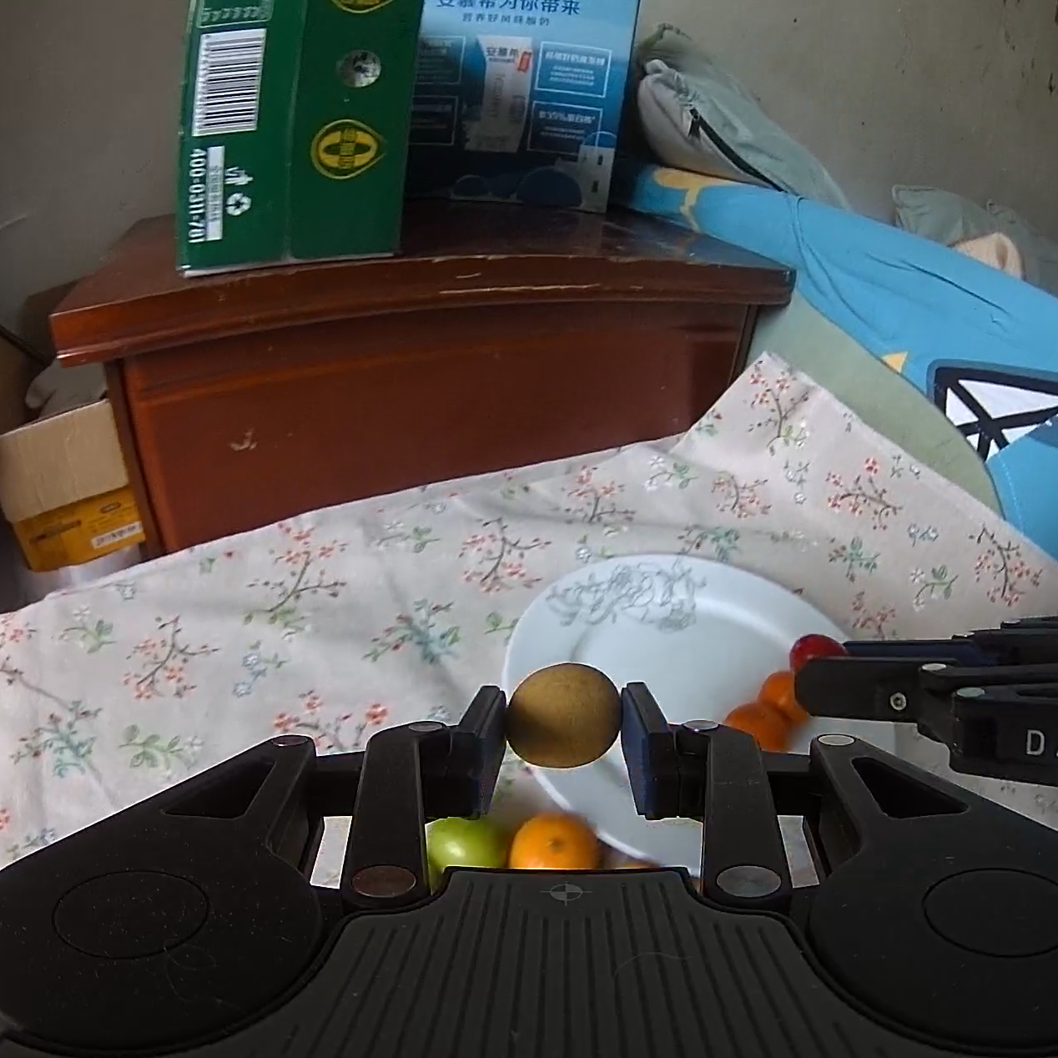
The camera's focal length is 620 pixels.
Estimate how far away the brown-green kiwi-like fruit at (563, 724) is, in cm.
14.8
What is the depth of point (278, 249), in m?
0.256
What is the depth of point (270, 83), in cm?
20.1
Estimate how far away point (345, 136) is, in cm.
23.5
